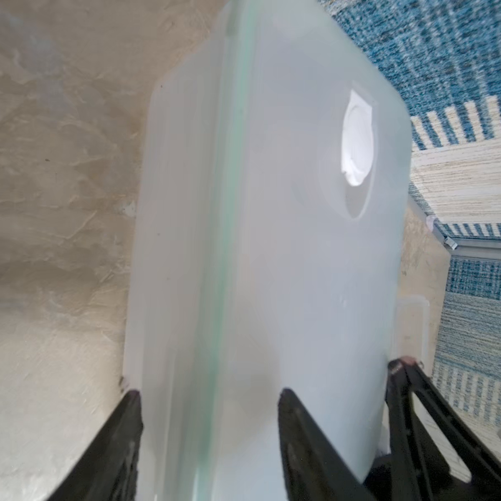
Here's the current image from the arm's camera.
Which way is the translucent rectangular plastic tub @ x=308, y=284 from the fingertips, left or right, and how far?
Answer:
right by 4.2 centimetres
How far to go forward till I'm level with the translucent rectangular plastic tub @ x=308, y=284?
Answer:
3.7 centimetres
